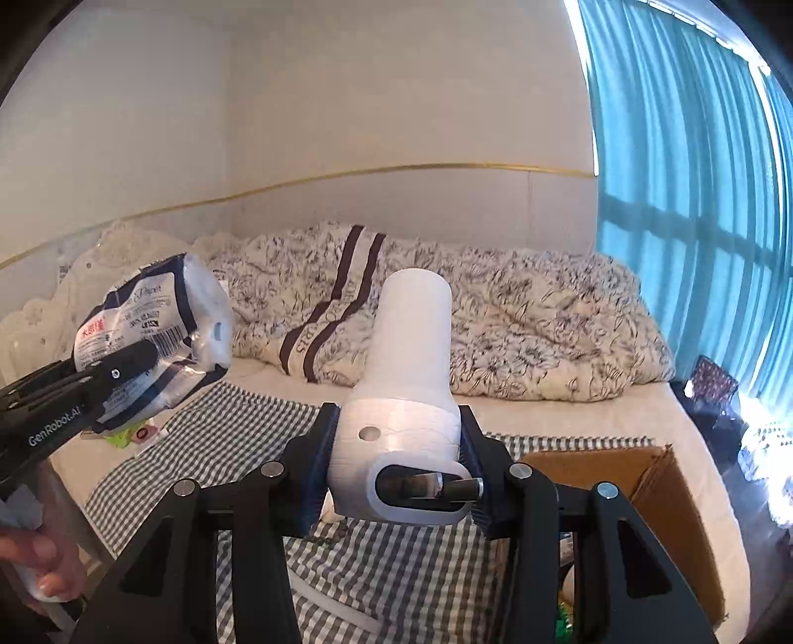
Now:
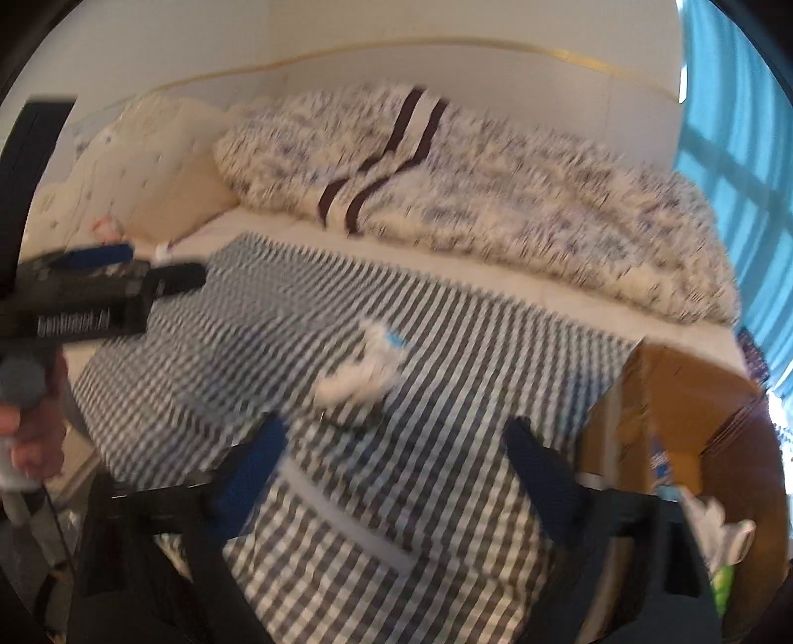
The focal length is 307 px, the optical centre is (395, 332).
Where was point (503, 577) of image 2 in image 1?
[450, 630]
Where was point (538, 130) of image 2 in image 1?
[464, 251]
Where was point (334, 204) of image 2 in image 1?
[293, 353]
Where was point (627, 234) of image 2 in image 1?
[547, 336]
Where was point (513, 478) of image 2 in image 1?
[450, 562]
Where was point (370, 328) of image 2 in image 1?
hidden
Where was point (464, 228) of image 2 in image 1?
hidden
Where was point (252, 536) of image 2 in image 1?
hidden
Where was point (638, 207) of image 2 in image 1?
[556, 306]
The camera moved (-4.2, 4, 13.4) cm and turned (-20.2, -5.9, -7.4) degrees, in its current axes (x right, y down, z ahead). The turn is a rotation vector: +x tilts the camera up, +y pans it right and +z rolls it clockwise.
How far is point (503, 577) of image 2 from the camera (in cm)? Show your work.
Match in image 1: (450, 630)
Lens distortion: too large to triangulate
Depth: about 19.6 cm
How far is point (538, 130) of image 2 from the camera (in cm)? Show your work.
Match in image 1: (464, 251)
Lens distortion: too large to triangulate
Depth: about 73.1 cm
